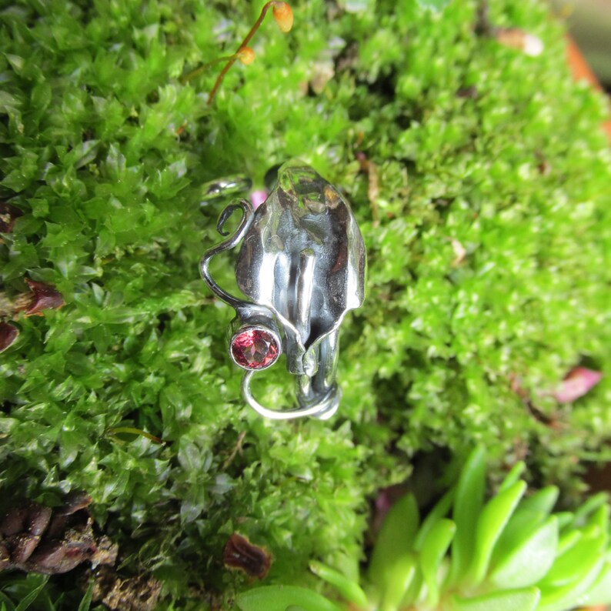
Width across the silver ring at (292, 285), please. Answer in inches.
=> About 0.7 inches.
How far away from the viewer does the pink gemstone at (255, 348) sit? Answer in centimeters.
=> Estimated at 8.2 centimeters.
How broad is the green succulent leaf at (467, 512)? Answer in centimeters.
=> About 0.4 centimeters.
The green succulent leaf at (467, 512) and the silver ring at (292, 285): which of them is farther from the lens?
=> The green succulent leaf, I'd say.
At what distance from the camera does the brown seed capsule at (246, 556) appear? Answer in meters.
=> Approximately 0.090 meters.
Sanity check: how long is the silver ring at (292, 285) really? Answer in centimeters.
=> Around 2.8 centimeters long.
